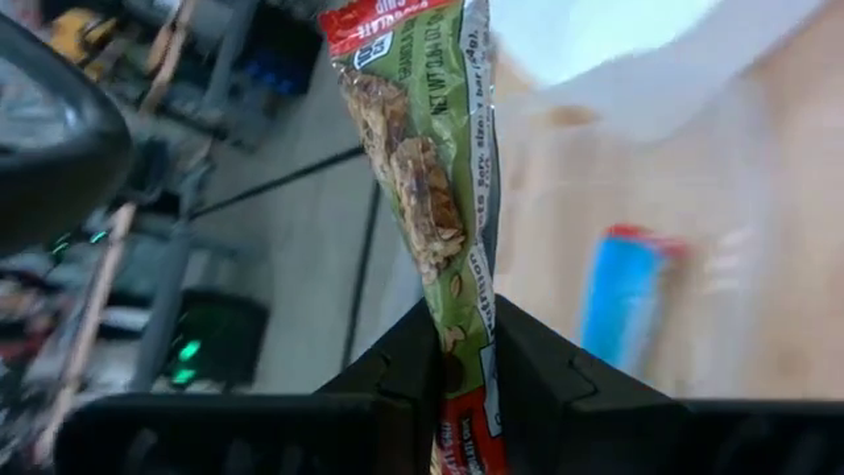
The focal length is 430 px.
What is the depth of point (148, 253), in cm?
263.7
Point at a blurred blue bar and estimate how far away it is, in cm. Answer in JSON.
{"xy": [627, 297], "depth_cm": 17.5}
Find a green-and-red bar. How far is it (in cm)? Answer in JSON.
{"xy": [422, 172], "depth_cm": 8.4}
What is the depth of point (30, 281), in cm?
250.1
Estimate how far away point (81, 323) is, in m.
2.345
